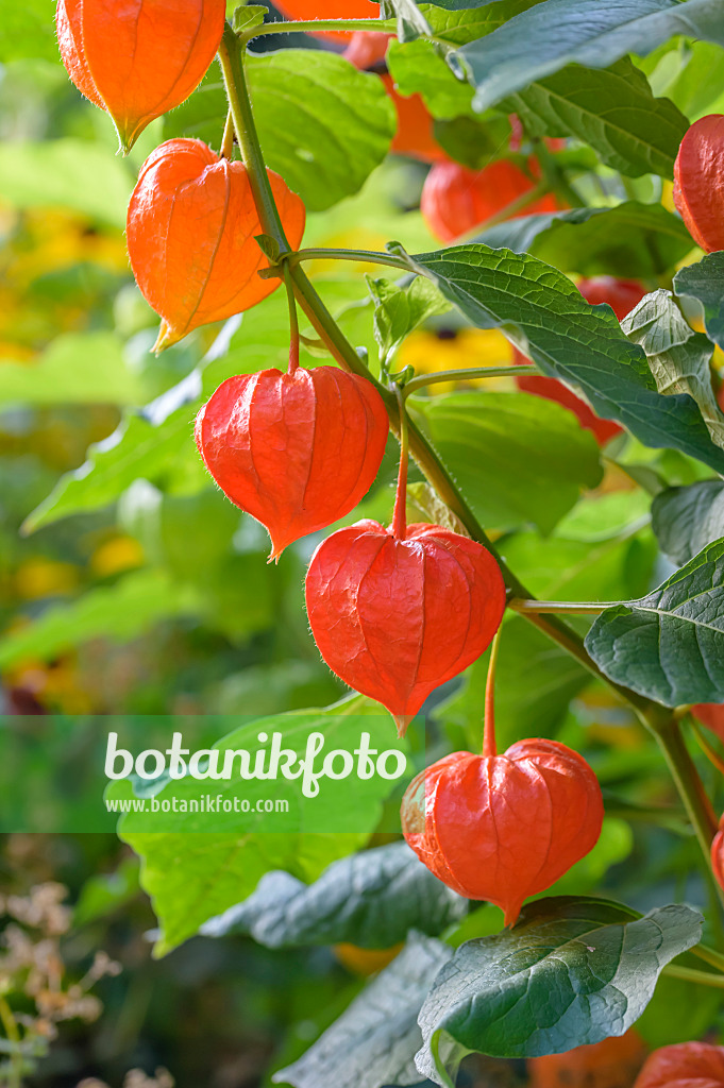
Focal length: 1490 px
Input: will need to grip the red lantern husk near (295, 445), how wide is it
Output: 4.3 centimetres.
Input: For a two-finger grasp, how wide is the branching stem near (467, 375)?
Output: 0.3 centimetres.
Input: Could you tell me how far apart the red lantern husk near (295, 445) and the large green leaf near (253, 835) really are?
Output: 17.2 centimetres.
